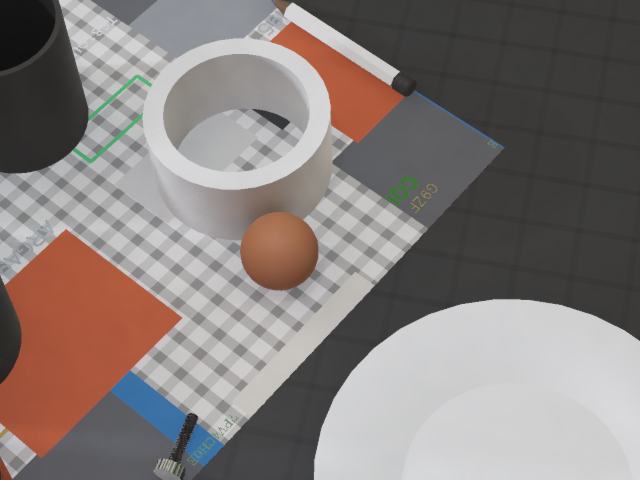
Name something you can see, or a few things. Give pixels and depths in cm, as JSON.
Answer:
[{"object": "pencil", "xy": [347, 48], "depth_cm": 82.6}, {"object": "bolt", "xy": [174, 460], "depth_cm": 69.7}]

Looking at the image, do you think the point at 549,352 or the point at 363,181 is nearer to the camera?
the point at 549,352

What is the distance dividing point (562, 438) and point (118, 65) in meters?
0.330

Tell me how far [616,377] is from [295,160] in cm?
19.1

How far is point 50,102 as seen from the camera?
0.764 meters

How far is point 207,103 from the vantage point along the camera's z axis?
0.804 metres

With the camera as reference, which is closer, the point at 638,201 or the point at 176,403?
the point at 176,403

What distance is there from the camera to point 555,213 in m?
0.775

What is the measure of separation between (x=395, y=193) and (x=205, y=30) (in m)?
0.157

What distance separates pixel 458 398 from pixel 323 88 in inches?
6.91

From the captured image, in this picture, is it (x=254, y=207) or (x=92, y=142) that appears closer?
(x=254, y=207)

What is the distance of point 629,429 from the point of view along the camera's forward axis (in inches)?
27.61

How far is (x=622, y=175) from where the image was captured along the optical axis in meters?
0.787

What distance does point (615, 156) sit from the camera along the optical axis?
79.3 centimetres

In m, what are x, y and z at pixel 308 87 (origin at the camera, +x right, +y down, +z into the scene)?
(-0.006, -0.079, 0.764)

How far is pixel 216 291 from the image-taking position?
75.6 centimetres

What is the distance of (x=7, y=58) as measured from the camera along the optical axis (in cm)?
82.2

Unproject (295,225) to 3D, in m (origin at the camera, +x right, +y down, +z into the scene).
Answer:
(-0.012, -0.007, 0.732)
